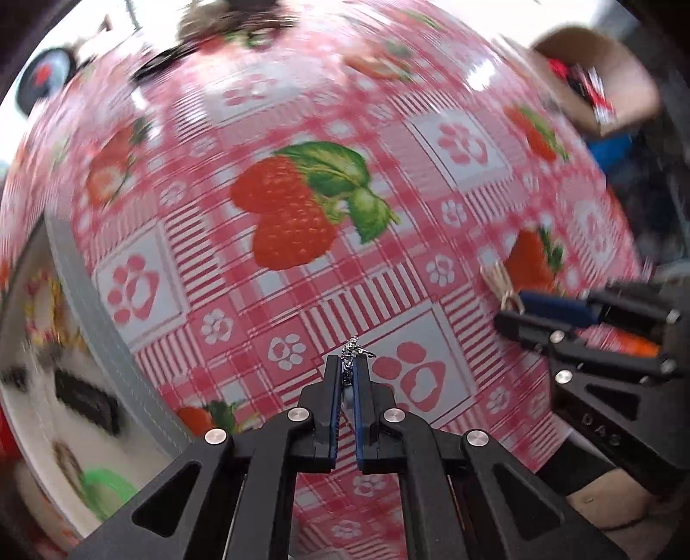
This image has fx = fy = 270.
Say the depth of pixel column 196, row 326.
a. 263 mm
b. 185 mm
c. 131 mm
Answer:
c.
What distance separates pixel column 533, row 203 from the camera?
a. 56 mm
b. 33 mm
c. 169 mm
d. 98 mm
Answer:
c.
how far away is pixel column 339, row 263 from the camera in this shot
a. 102 mm
b. 144 mm
Answer:
b.
Would pixel column 237, row 425 be farther from the viewpoint than pixel column 174, row 130?
a. Yes
b. No
Answer:
b.
Give me the depth of pixel column 311, row 361.
a. 78 mm
b. 235 mm
c. 136 mm
d. 408 mm
Answer:
c.
What's the depth of pixel column 148, row 375 in this frame?
a. 65 mm
b. 122 mm
Answer:
b.
